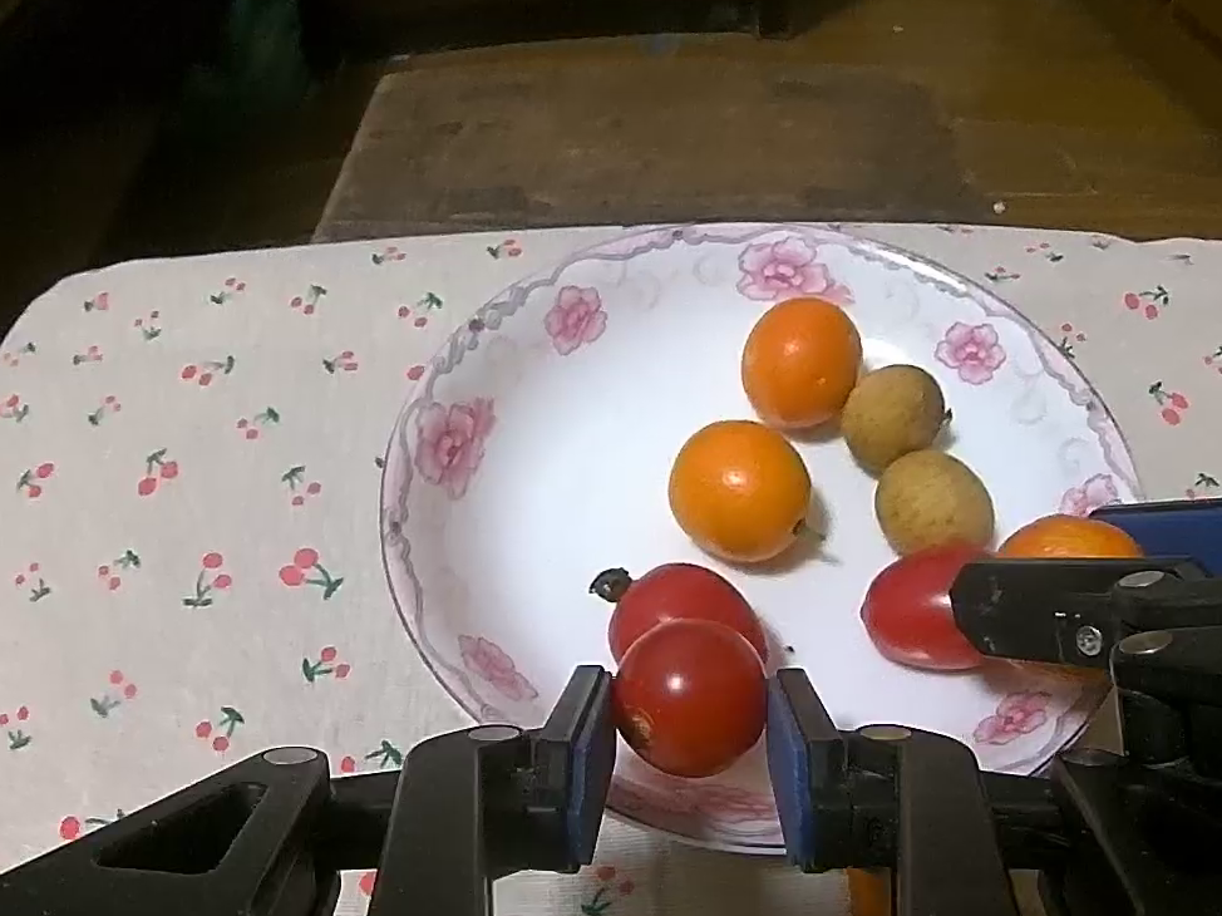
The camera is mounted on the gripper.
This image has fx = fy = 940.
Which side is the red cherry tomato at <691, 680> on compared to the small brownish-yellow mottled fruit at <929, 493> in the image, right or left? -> Left.
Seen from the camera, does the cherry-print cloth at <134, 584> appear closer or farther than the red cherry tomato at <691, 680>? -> Farther.
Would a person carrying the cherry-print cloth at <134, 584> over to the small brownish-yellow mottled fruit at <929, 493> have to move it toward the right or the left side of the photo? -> Right.
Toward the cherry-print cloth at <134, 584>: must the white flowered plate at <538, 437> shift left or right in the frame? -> Left.
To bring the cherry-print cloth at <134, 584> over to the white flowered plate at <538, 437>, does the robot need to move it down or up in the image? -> Up.
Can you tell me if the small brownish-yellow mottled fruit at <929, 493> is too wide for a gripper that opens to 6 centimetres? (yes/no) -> No.
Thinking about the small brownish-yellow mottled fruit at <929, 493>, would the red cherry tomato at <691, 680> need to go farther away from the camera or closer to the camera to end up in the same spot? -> Farther.
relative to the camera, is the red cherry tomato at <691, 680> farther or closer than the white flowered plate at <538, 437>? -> Closer.
